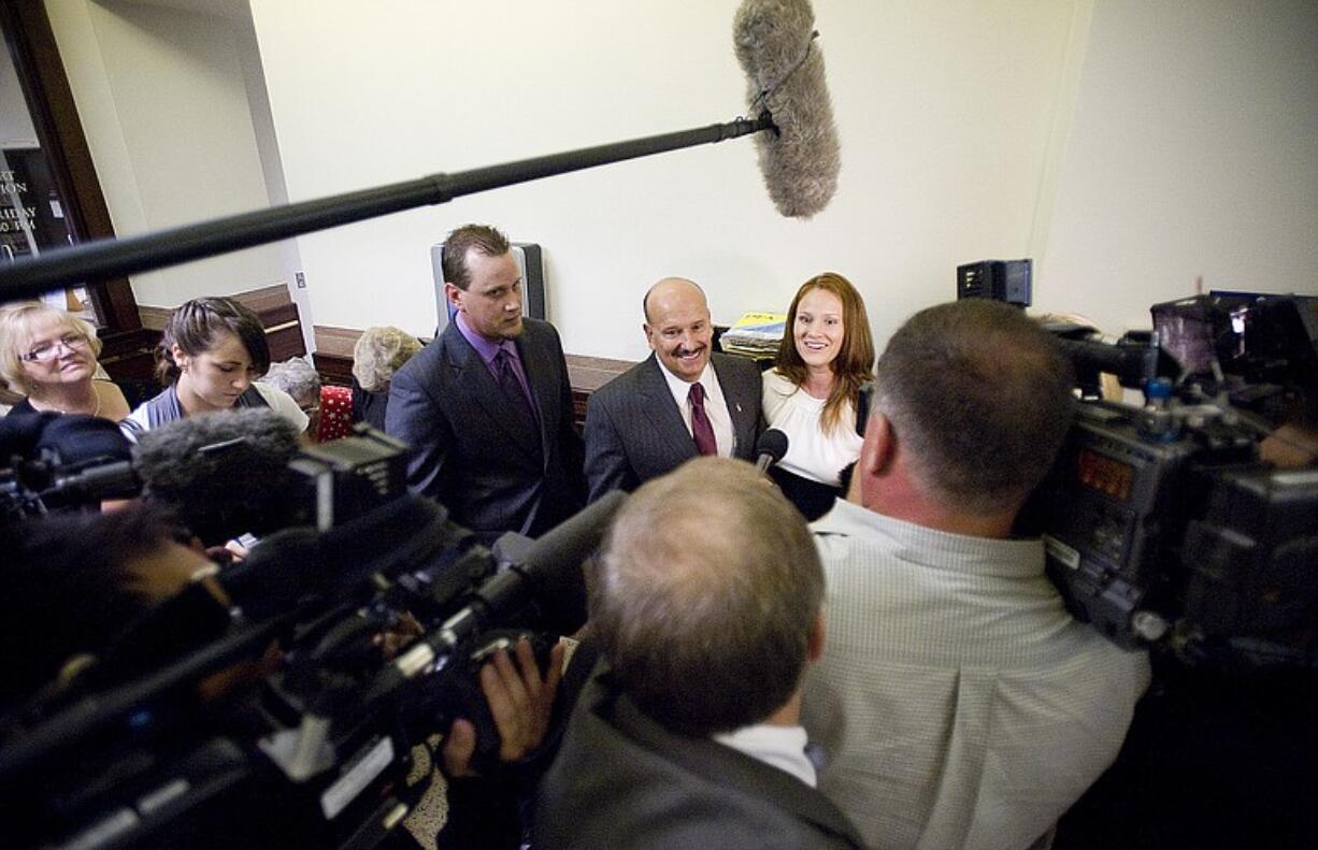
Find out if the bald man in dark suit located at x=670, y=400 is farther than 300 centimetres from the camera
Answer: nope
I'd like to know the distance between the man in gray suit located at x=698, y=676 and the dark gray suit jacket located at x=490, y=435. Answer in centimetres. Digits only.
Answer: 104.0
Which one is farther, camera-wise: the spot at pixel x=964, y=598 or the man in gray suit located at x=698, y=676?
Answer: spot at pixel x=964, y=598
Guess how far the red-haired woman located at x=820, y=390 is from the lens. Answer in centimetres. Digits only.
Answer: 170.3
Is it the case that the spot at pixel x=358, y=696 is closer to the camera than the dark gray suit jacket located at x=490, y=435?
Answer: yep
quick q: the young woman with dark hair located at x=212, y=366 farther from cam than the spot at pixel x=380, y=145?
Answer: nope
